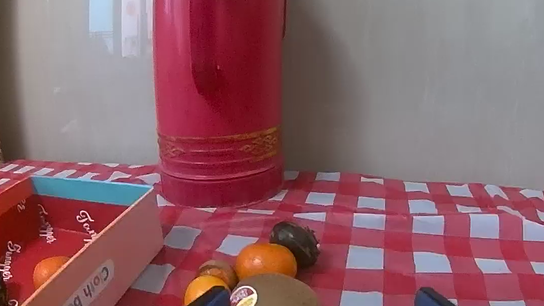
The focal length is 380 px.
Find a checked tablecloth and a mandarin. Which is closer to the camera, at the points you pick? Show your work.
Checked tablecloth: pixel (485, 245), depth ≈ 32.7 cm
Mandarin: pixel (266, 260), depth ≈ 24.7 cm
Depths: 24.7 < 32.7
Closer to the camera: mandarin
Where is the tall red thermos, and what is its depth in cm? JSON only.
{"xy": [220, 63], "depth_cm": 32.9}
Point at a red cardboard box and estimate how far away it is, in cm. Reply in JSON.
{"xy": [96, 260], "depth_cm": 21.2}
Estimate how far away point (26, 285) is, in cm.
23.7
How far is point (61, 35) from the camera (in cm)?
48.4
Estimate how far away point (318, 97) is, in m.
0.486
